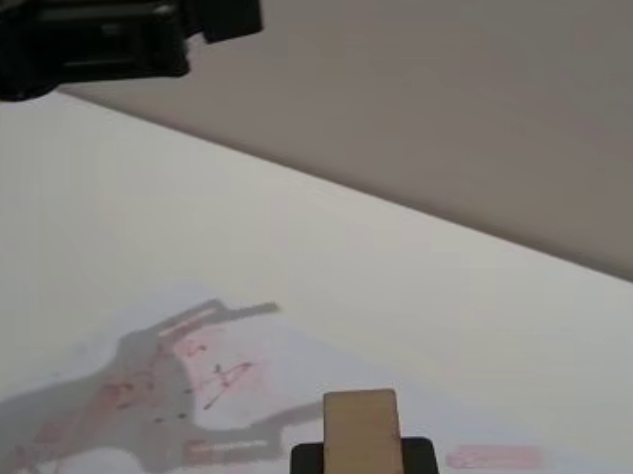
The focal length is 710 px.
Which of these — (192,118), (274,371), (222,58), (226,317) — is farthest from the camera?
(192,118)

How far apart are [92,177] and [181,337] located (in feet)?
0.738

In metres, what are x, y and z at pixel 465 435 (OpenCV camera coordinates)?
(0.067, 0.089, 0.307)

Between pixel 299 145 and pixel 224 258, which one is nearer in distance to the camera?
pixel 224 258

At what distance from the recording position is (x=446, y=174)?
454mm

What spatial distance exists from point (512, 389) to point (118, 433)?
0.187 meters

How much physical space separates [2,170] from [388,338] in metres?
0.380

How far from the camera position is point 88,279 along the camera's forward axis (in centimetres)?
44.1

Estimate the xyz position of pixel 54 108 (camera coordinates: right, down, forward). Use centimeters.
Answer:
(-25.0, -12.2, 69.0)

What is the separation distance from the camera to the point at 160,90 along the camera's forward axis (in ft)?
2.054

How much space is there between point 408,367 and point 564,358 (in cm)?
7.8

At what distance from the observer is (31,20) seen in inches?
7.52

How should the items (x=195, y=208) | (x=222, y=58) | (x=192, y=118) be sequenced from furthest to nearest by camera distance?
(x=192, y=118), (x=222, y=58), (x=195, y=208)

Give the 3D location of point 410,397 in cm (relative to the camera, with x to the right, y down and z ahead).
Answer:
(4.5, 7.7, 33.0)

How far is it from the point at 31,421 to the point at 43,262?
150 mm

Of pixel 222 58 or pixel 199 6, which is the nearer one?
pixel 199 6

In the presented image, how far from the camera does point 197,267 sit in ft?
1.449

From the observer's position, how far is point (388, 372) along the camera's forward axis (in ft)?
1.136

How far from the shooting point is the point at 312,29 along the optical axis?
1.560 ft

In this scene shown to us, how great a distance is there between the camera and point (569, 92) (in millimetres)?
371

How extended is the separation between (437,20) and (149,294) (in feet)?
0.756

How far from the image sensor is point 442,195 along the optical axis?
0.463 m

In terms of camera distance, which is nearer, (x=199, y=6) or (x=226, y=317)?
(x=199, y=6)
